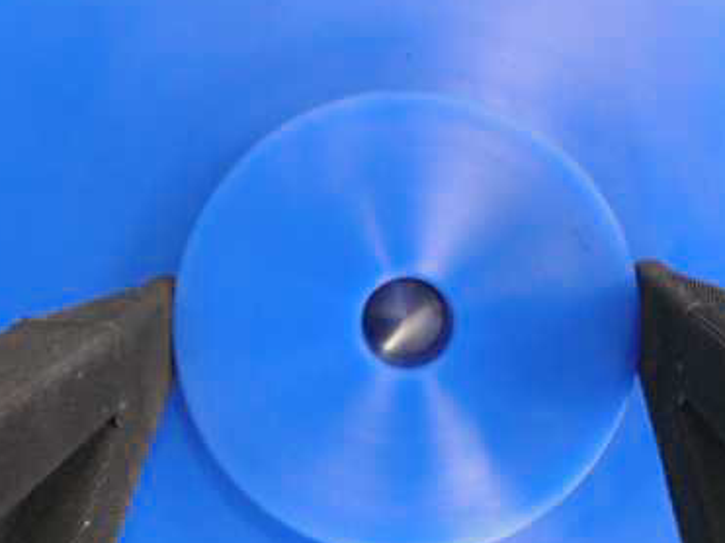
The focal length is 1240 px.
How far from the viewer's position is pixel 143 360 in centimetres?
16.7

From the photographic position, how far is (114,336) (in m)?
0.155

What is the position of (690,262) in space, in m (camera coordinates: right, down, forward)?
(0.053, -0.001, 0.201)

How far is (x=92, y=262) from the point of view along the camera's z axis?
200 millimetres

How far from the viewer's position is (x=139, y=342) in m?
0.167

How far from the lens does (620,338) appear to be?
0.607ft

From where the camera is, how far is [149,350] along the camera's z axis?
0.173m

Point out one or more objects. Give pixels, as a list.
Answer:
- bore [403, 321]

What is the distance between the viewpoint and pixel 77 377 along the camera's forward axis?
0.142 metres

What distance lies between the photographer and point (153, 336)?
17.7cm
